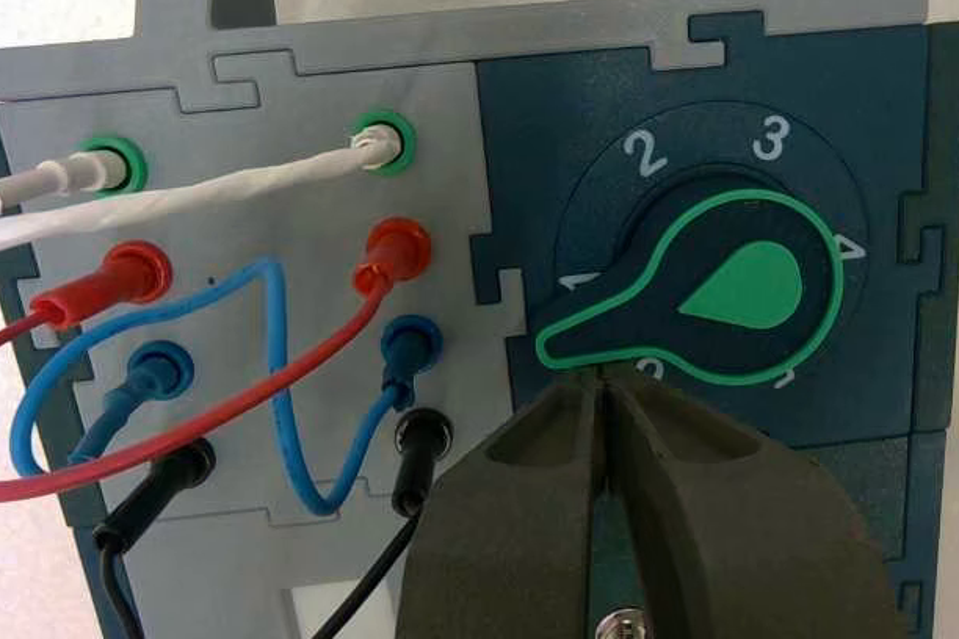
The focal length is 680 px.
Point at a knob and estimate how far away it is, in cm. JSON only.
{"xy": [707, 290], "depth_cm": 14.4}
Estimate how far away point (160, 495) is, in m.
0.146
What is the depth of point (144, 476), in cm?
16.4
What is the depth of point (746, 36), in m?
0.147
